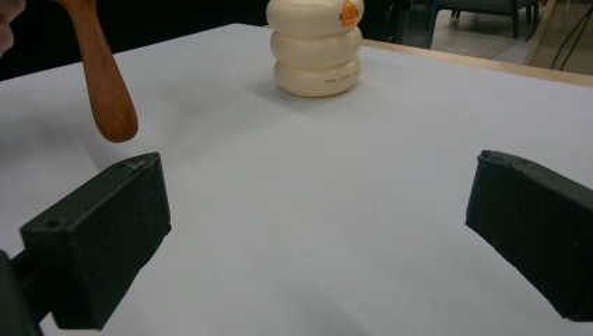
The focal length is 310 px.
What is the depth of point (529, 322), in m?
0.138
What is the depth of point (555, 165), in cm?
22.3
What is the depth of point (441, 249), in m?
0.173
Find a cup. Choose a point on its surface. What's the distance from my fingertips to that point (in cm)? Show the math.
Where the fingertips would meet: at (320, 185), depth ≈ 11.2 cm
Cup: at (329, 81), depth ≈ 32.6 cm
Forward = object depth - fingertip depth = 32.6 - 11.2 = 21.4 cm
Right of the fingertips ≈ 2.7 cm
Down from the fingertips ≈ -9.8 cm
Total distance = sqrt(forward^2 + right^2 + down^2) = sqrt(21.4^2 + 2.7^2 + (-9.8)^2) = 23.7 cm
